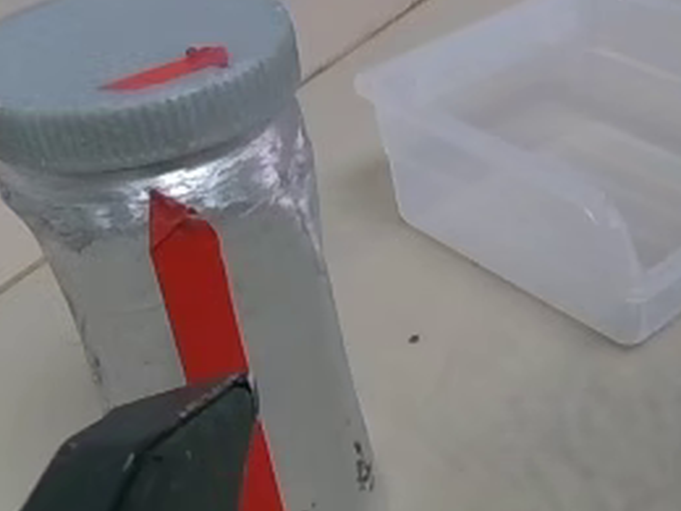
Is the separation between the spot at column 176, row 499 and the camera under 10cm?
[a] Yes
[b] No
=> a
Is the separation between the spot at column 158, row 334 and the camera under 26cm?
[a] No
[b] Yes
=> b
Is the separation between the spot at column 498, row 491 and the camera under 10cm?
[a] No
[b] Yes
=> a
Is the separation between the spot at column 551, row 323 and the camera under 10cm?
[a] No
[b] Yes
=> a
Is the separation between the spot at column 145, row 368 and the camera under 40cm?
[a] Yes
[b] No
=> a
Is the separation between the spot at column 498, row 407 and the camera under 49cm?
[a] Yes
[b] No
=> a
